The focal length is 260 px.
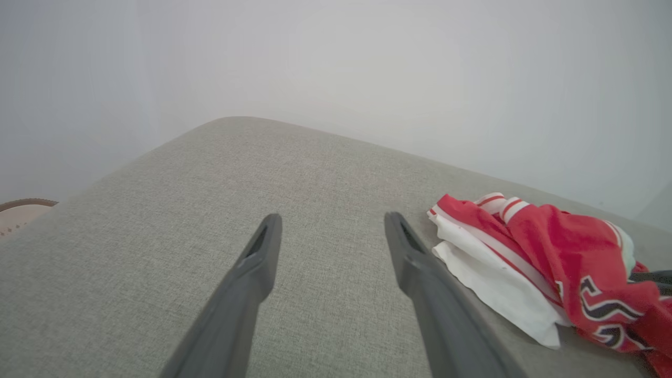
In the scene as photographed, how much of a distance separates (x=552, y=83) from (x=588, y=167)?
238 millimetres

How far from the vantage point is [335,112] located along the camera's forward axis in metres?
0.62

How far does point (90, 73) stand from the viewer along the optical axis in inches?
22.62

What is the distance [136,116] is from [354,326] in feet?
2.58

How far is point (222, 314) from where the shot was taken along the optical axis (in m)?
0.06

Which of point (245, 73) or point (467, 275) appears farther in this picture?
point (245, 73)

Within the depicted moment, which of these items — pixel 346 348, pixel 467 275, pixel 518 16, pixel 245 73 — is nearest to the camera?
pixel 346 348

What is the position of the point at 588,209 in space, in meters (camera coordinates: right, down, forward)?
(0.410, 0.044, 0.401)

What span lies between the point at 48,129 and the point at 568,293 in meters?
0.95

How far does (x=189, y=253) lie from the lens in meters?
0.23

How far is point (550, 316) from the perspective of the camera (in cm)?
20.0

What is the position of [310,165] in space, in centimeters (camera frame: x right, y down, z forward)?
(-3.6, -2.4, 36.8)

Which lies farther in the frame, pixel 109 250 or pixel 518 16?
pixel 518 16

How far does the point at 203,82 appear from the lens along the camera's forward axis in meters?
0.64

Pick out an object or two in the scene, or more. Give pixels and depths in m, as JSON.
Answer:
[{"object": "garment", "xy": [551, 252], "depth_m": 0.207}]

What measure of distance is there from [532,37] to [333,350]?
634 mm

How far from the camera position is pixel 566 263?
0.668ft

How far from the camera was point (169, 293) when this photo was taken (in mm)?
199
